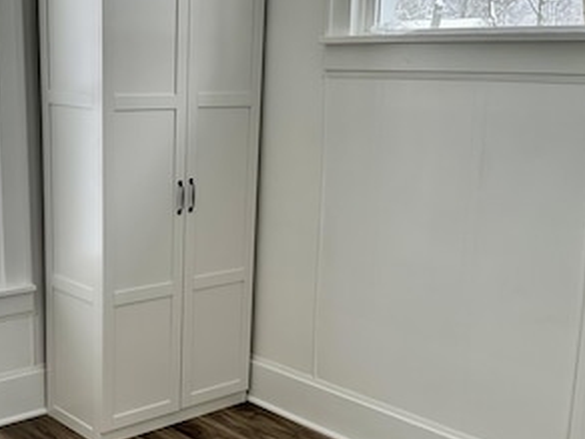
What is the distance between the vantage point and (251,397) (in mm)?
3870

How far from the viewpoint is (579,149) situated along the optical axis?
2.77 meters

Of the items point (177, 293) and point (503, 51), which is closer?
point (503, 51)

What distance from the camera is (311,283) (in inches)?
142

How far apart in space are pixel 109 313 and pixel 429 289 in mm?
1215

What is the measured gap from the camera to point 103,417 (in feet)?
10.8

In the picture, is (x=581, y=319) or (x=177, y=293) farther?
(x=177, y=293)

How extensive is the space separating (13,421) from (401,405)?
1612mm

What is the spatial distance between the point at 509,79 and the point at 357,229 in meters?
0.83

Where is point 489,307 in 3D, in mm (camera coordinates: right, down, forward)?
(674, 308, 3036)

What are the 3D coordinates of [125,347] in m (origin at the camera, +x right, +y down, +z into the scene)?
(-0.67, 0.51, 3.34)

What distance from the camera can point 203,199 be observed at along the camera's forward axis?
3522mm

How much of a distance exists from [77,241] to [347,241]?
1.07m

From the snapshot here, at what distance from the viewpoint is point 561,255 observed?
112 inches

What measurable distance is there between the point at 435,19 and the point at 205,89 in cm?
92

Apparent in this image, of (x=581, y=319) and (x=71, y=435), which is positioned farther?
(x=71, y=435)

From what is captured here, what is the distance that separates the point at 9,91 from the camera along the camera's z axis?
10.8ft

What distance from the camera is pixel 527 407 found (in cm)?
297

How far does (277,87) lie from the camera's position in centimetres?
362

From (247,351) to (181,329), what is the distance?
16.5 inches

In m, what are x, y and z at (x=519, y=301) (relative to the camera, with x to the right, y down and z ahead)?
(0.75, 0.28, 2.96)
